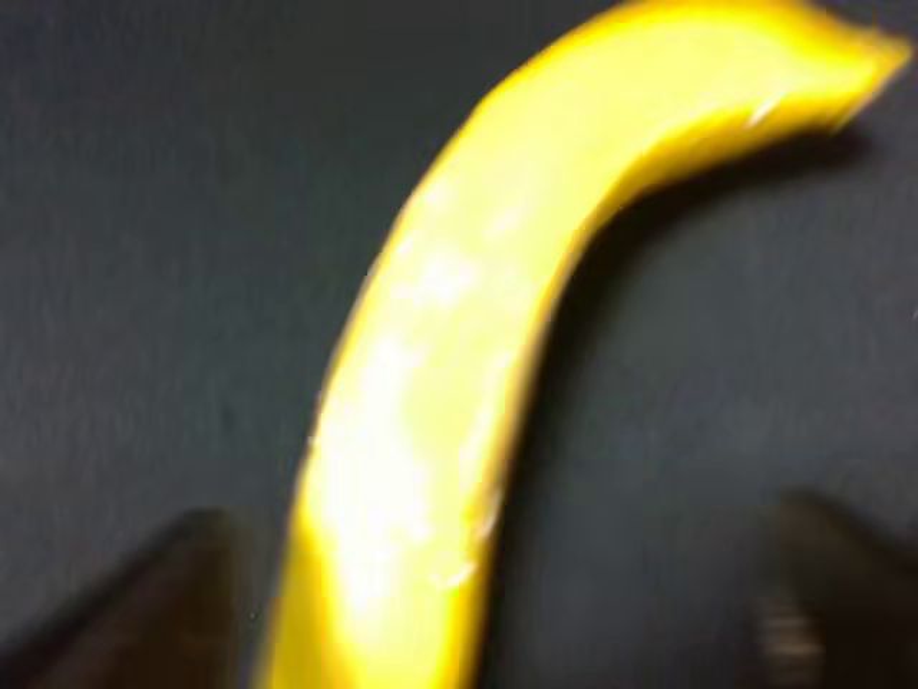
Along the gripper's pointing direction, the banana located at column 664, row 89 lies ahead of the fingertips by 2.5 in.
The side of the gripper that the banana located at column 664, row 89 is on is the right.
